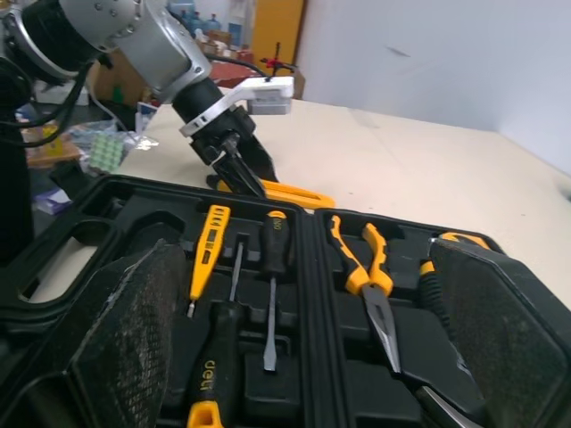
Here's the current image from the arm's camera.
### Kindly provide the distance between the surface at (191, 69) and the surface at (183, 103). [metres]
0.032 metres

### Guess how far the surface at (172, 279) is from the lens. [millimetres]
89 millimetres

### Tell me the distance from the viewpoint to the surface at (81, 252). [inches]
10.2 inches

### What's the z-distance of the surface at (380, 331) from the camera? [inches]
8.9 inches

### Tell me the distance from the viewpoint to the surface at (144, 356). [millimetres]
68 millimetres

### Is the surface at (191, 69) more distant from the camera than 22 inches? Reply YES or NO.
NO

